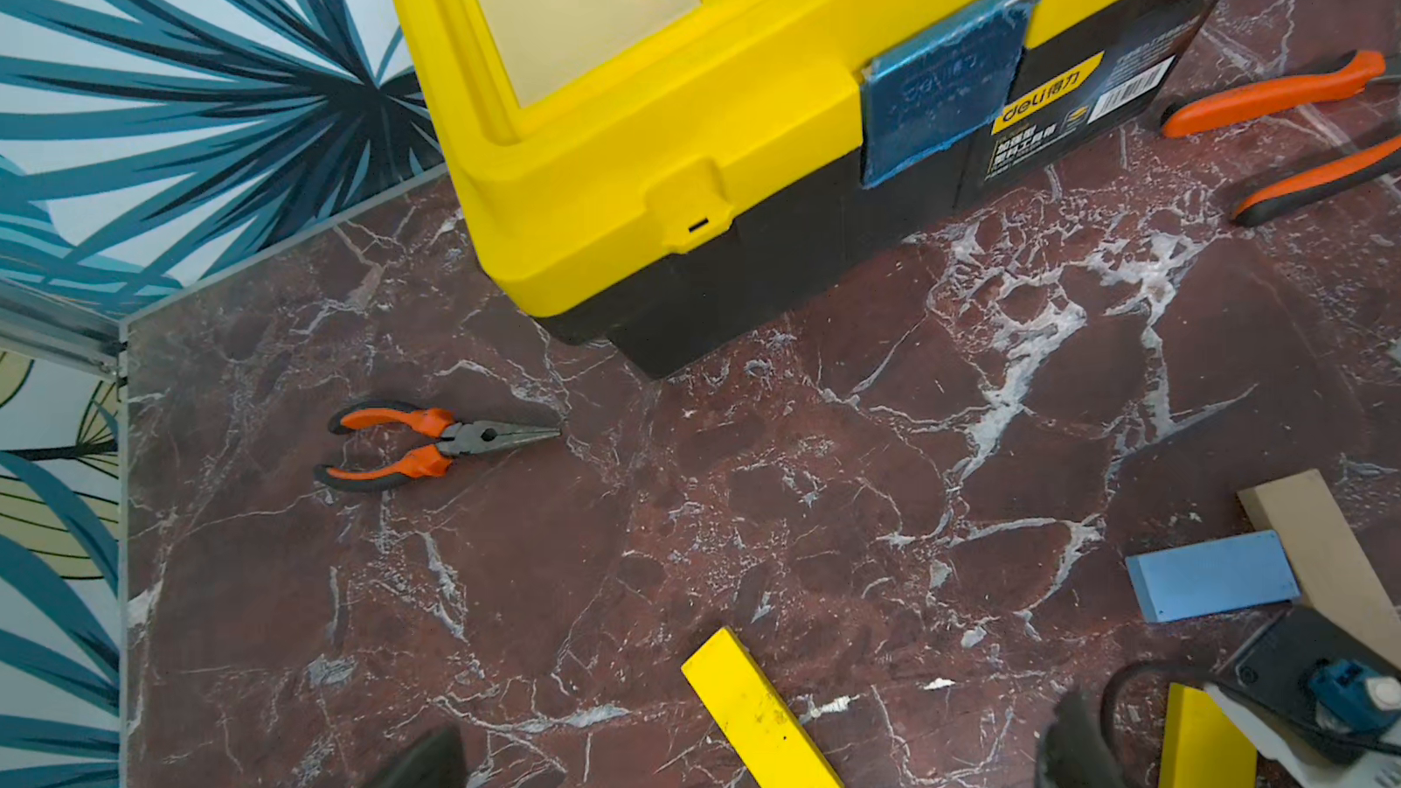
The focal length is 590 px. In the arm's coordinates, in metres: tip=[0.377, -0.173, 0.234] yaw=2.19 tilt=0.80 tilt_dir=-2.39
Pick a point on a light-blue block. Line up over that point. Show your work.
Light-blue block: pixel (1221, 575)
Where the gripper would land: (806, 664)
Offset right in the picture ≈ 0.190 m
Offset up in the picture ≈ 0.036 m
Picture right, in the arm's axes = (cos(yaw), sin(yaw)) = (cos(2.19), sin(2.19)) = (-0.580, 0.814)
Picture up, in the arm's axes = (-sin(yaw), cos(yaw)) = (-0.814, -0.580)
Move = offset right × picture right + offset up × picture up = 0.190 × (-0.580, 0.814) + 0.036 × (-0.814, -0.580) = (-0.140, 0.134) m
Goal = tip + move = (0.377, -0.173) + (-0.140, 0.134) = (0.237, -0.039) m
Distance to move = √((-0.140)² + 0.134²) = 0.194 m
Lined up already (within 0.02 m)? 0.194 ≥ 0.02, so no
